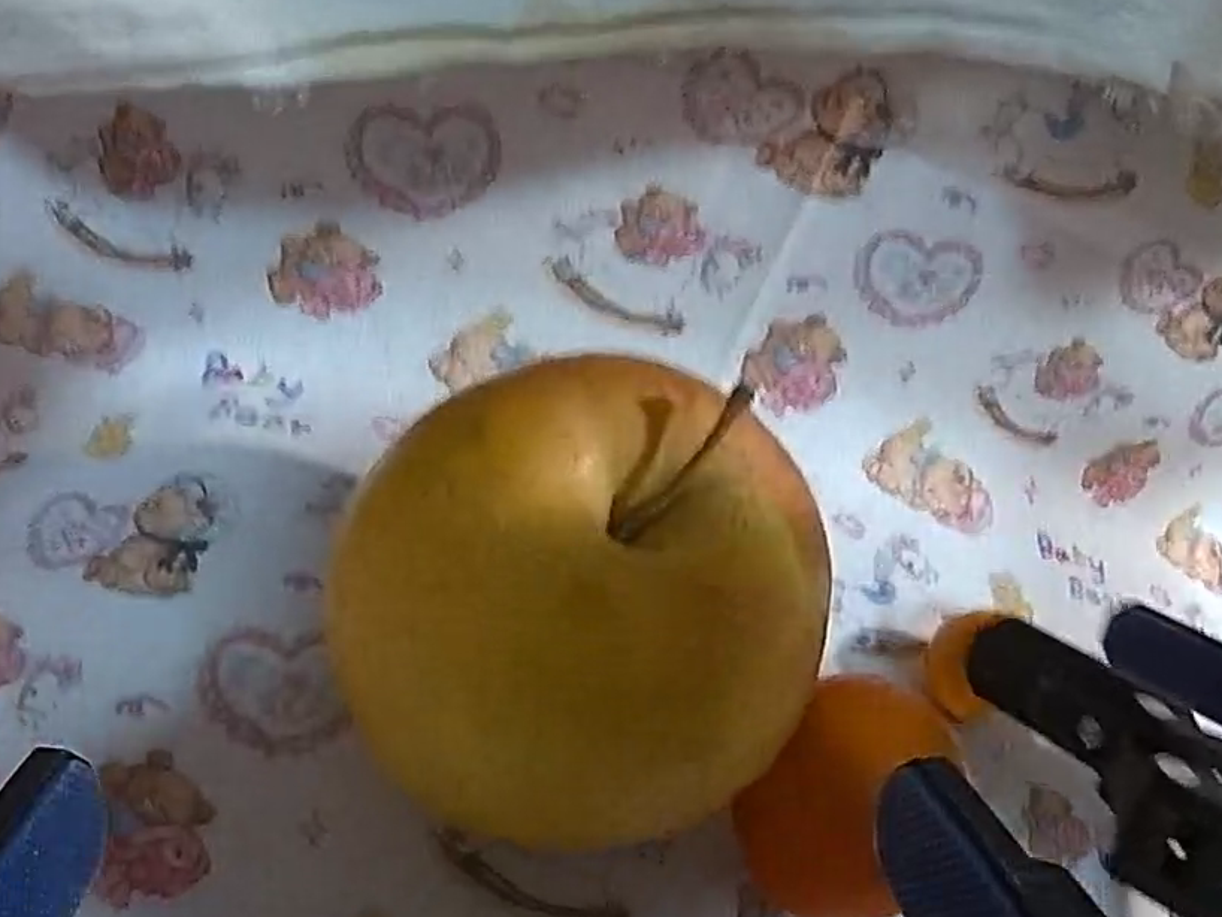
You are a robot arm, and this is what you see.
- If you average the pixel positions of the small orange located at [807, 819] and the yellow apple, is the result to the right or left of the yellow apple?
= right
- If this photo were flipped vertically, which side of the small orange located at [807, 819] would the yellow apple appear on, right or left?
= left
